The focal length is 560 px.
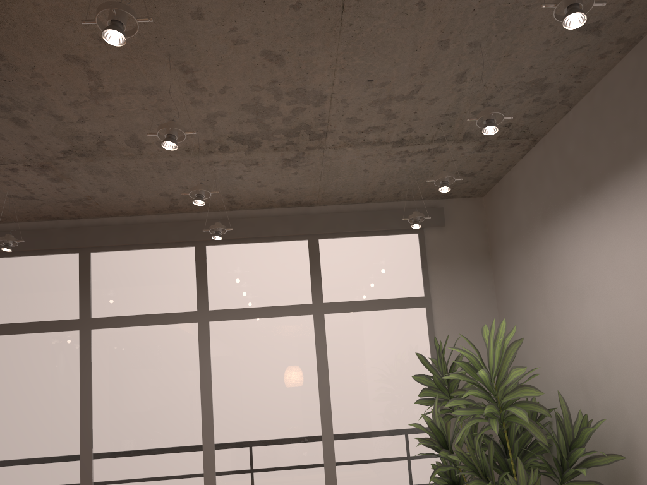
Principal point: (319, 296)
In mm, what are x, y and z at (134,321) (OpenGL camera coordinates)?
(-1621, -220, -4881)

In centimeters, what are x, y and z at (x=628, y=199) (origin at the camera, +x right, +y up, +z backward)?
(169, 53, -304)

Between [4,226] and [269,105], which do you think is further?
[4,226]

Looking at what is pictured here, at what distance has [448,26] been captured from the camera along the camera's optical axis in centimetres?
263

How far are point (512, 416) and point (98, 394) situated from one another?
11.1 feet

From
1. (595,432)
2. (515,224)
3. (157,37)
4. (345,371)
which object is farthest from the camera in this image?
(345,371)

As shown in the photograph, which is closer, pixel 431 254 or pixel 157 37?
pixel 157 37

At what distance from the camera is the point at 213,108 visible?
10.6 ft

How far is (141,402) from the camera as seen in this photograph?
4.78 metres

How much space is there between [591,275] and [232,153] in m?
2.48

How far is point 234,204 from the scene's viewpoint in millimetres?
4920

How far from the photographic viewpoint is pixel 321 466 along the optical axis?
477cm

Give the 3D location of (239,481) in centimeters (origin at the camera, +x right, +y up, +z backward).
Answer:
(-68, -156, -472)

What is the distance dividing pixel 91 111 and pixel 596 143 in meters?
2.95

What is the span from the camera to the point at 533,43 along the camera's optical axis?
111 inches

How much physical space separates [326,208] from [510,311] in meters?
1.86

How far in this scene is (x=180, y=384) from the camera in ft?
15.8

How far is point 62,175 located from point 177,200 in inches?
37.5

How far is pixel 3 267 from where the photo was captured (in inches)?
193

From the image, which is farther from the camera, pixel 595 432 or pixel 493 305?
pixel 493 305

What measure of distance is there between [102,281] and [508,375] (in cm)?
351

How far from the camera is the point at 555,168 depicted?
3.84m

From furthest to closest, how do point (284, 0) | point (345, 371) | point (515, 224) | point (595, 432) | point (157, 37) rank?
point (345, 371) → point (515, 224) → point (595, 432) → point (157, 37) → point (284, 0)
